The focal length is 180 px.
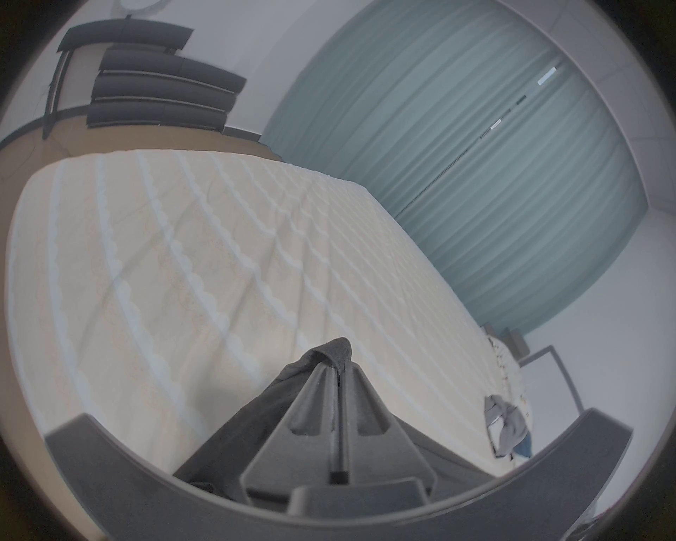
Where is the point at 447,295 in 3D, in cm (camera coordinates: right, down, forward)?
(60.3, 13.5, 90.2)

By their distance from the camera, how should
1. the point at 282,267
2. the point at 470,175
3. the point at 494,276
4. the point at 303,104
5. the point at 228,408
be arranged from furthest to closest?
the point at 303,104 > the point at 494,276 > the point at 470,175 > the point at 282,267 > the point at 228,408

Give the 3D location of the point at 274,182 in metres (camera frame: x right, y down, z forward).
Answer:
(-0.162, -0.228, 0.432)

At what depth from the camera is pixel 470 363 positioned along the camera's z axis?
0.560m

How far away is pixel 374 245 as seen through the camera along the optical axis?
0.595m

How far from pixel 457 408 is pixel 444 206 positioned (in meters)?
1.303

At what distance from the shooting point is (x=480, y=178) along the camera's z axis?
1015mm

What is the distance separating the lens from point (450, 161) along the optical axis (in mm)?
1074

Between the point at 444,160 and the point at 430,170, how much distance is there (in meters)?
0.133

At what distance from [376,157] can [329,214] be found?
1139 mm

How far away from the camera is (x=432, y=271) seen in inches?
38.31

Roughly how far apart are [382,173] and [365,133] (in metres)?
0.377

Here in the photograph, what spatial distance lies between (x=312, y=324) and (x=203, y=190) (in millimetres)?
293

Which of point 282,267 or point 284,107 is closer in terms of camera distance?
point 282,267

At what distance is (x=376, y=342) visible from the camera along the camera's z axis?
31.3cm

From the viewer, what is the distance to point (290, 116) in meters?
1.532

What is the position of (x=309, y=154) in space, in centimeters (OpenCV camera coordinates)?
(-27.3, -114.8, 159.7)

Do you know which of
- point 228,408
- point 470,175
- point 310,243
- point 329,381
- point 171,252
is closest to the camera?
point 329,381

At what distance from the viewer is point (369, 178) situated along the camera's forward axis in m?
1.390

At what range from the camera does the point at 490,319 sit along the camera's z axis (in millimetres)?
1336

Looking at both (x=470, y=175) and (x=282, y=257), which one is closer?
(x=282, y=257)

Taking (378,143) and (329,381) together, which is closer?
(329,381)

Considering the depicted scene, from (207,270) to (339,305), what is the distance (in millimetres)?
208
